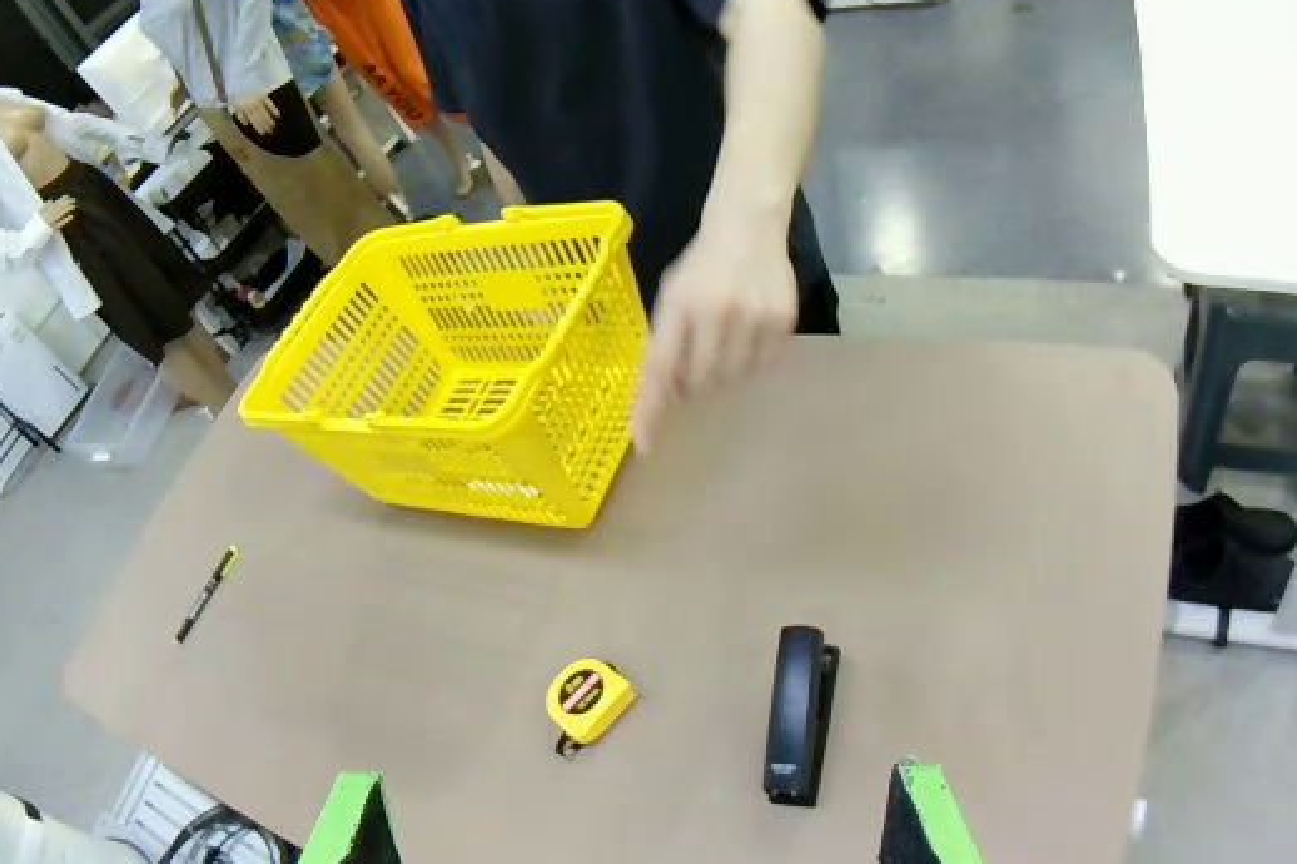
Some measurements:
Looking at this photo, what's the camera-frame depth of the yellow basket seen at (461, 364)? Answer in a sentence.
Along the camera's viewing axis, the yellow basket seen at (461, 364) is 0.999 m out.
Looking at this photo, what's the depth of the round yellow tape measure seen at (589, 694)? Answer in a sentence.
Along the camera's viewing axis, the round yellow tape measure seen at (589, 694) is 0.676 m out.
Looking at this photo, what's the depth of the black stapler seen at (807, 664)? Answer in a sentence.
Along the camera's viewing axis, the black stapler seen at (807, 664) is 0.586 m out.
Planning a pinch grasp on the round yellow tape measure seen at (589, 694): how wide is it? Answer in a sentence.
Measured across, the round yellow tape measure seen at (589, 694) comes to 0.061 m.
